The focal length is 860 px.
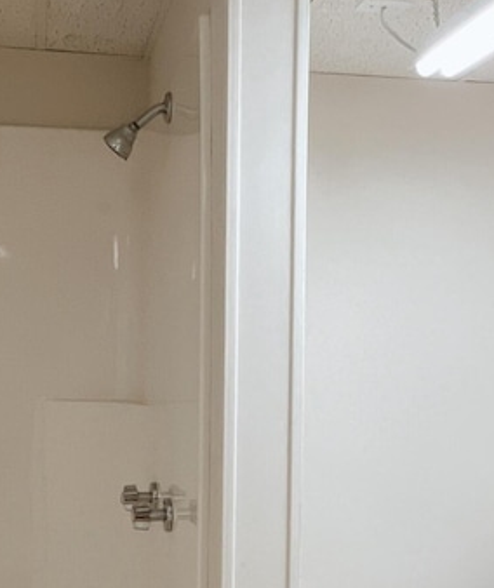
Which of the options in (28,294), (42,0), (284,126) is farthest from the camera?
(28,294)

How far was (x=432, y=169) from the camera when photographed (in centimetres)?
270

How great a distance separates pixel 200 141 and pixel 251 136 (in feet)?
0.69

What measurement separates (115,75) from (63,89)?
156mm

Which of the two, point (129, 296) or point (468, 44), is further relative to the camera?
point (129, 296)

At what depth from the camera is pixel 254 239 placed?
135 cm

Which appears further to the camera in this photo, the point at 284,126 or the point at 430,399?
the point at 430,399

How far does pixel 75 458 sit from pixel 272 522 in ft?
3.89

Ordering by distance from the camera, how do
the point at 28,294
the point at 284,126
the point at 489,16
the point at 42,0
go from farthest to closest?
the point at 28,294
the point at 42,0
the point at 489,16
the point at 284,126

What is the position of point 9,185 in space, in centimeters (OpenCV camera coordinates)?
(-67, -31, 240)

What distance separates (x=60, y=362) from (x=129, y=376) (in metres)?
0.20

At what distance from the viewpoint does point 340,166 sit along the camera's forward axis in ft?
8.67

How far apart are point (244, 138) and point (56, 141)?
1.22 metres

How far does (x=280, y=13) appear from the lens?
1.37 m

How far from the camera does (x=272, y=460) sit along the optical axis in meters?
1.36

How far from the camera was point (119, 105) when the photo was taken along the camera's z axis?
2.50 meters

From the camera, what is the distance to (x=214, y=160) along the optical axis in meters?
1.45

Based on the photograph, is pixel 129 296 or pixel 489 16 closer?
pixel 489 16

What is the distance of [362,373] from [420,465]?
1.14 feet

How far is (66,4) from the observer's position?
2.06m

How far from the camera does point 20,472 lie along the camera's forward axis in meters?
2.40

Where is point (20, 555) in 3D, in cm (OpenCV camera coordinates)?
(-65, 75, 240)

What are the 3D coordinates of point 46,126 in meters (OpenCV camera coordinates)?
(-0.58, -0.48, 2.45)
